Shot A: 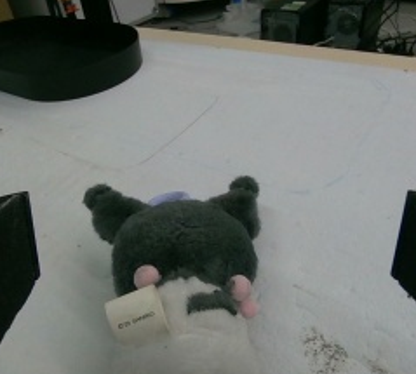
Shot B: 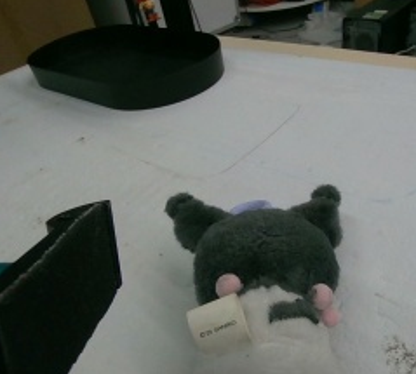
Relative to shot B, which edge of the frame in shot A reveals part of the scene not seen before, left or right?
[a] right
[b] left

a

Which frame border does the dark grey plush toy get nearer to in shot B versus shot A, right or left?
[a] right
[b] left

a

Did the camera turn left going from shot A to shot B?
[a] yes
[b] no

a

